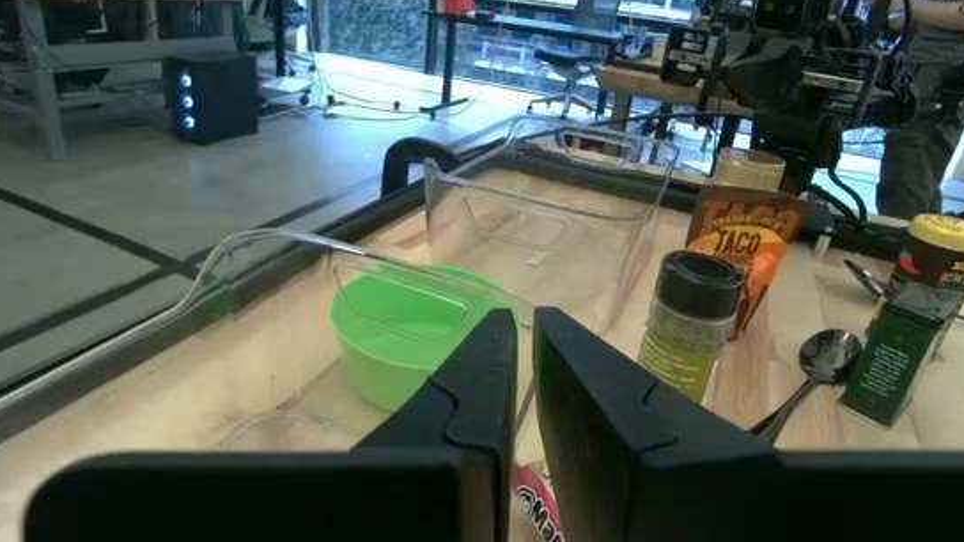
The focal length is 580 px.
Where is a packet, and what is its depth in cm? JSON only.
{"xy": [748, 220], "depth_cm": 40.8}
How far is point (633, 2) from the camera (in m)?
4.164
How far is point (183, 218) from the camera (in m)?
2.638
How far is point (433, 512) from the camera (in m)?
0.036
